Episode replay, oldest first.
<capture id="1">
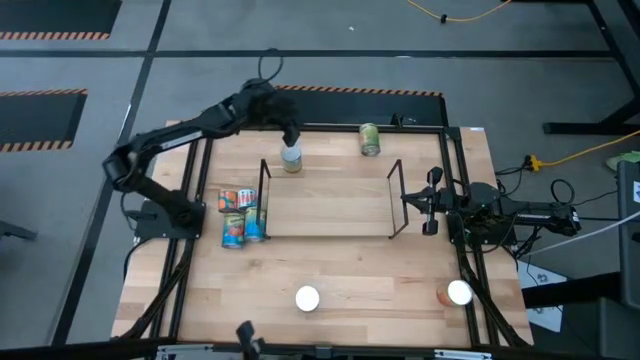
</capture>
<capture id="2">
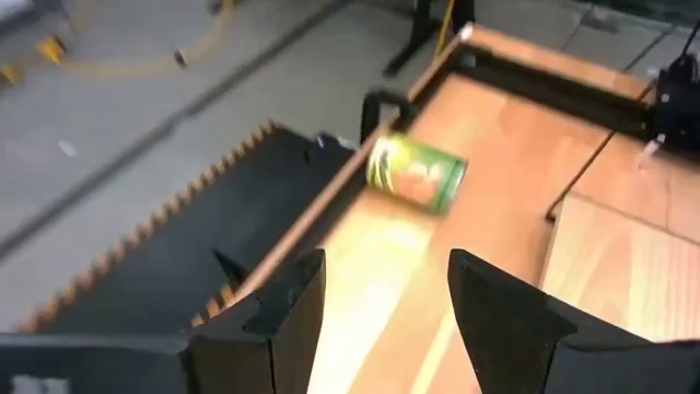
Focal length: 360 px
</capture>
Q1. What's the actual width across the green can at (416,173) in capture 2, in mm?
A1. 65 mm

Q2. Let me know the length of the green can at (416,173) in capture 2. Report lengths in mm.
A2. 101 mm

